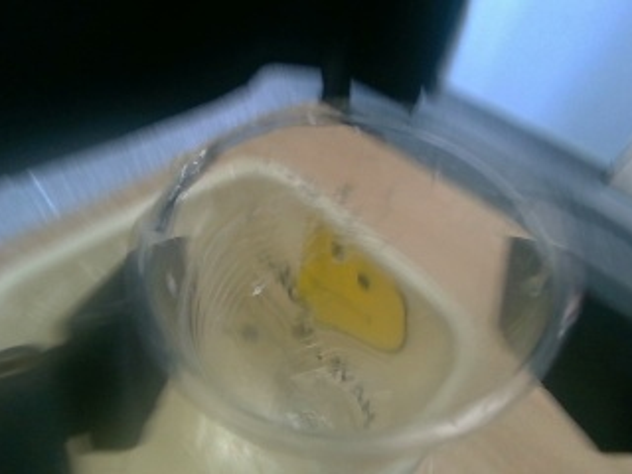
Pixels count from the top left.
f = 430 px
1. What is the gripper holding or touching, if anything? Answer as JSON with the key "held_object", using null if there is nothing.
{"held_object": "clear cup"}
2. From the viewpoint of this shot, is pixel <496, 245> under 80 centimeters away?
yes
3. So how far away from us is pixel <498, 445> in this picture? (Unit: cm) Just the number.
29.2
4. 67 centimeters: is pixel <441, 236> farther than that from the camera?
no
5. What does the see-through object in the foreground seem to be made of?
It seems to be made of clear plastic.
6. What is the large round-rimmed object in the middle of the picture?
It is a clear cup, seen from above at an angle.
